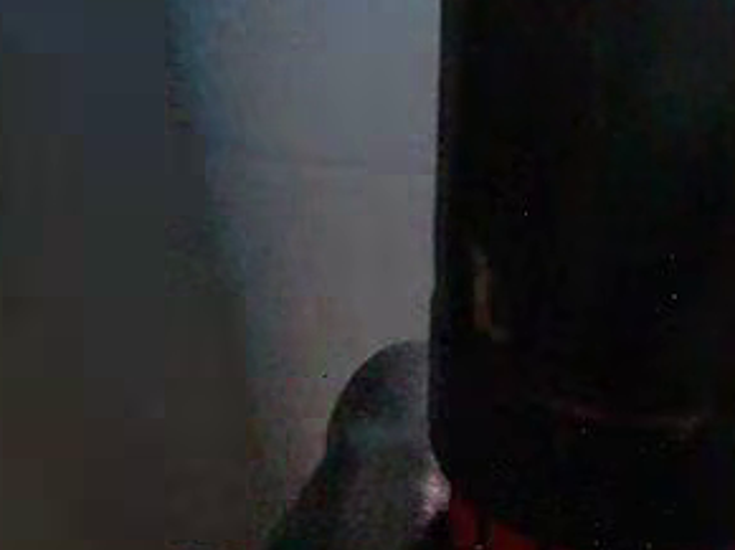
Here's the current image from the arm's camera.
the surface at [419, 495] observed depth: 7 centimetres
distance from camera to the surface at [358, 482]: 7 centimetres
the surface at [670, 515] observed depth: 6 centimetres
Euclidean the surface at [330, 173]–the surface at [670, 515]: 65 centimetres
the surface at [647, 457] distance from lens: 6 centimetres
the surface at [330, 173] camera range: 70 centimetres
viewer distance to the surface at [475, 513]: 6 centimetres
